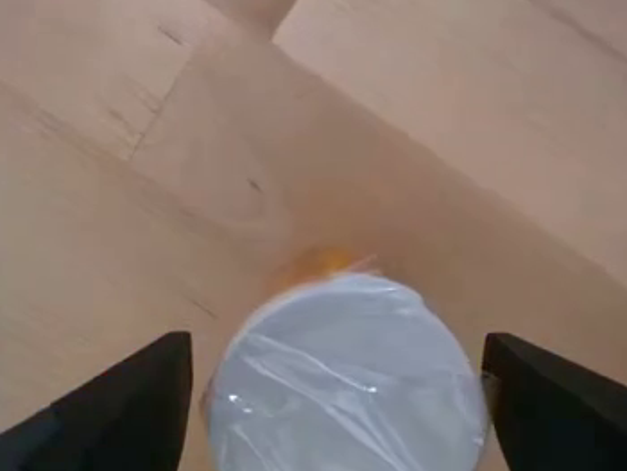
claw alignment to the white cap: left 0.2cm, down 0.2cm
